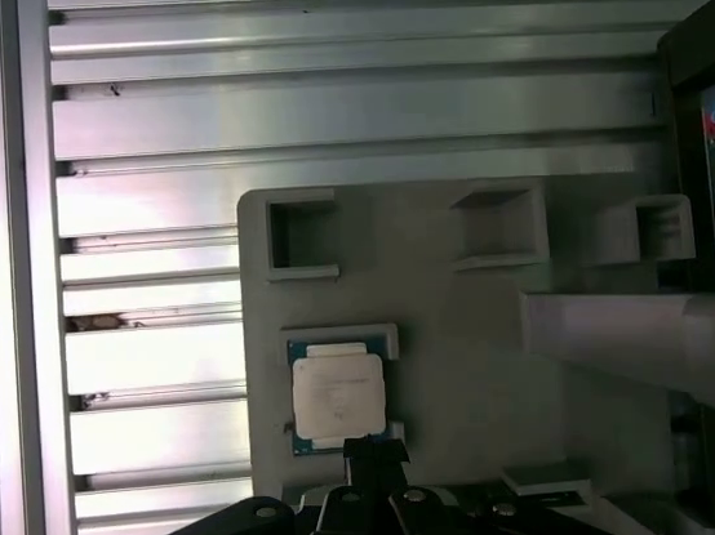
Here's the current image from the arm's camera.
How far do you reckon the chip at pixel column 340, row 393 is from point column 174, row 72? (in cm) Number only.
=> 18.4
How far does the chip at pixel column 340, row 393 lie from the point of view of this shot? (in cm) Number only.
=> 24.1
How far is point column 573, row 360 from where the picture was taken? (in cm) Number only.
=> 22.0
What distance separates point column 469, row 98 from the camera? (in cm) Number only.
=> 27.3
